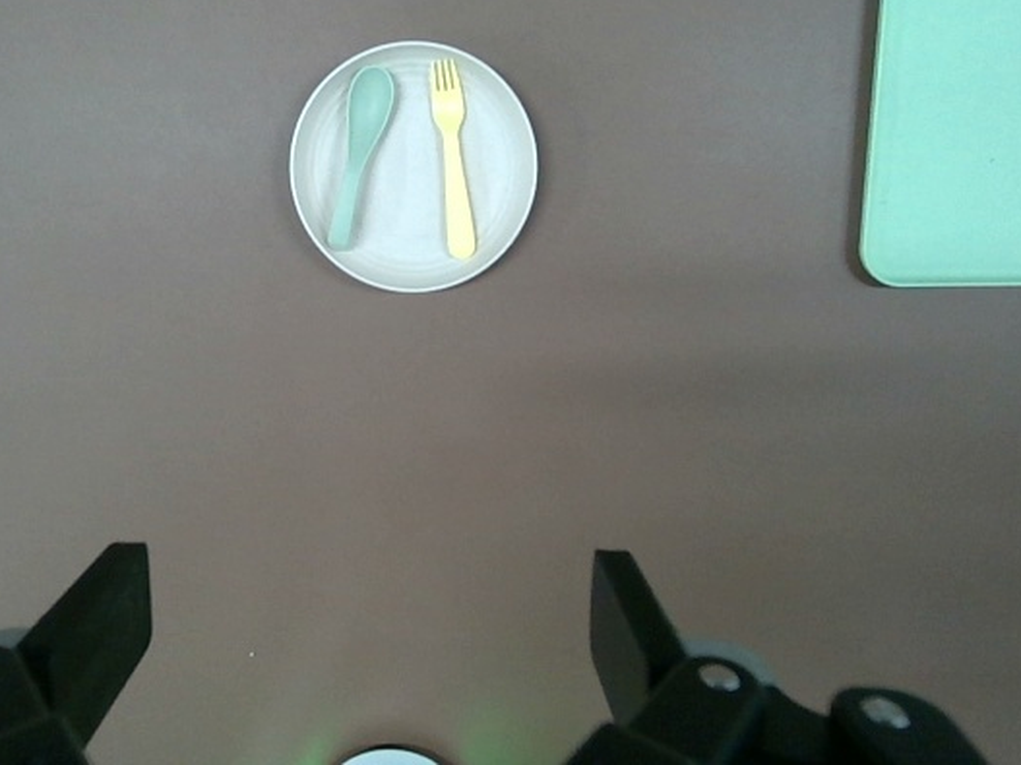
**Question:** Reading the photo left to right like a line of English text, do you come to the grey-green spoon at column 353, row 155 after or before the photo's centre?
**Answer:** before

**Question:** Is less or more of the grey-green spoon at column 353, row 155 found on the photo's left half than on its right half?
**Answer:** more

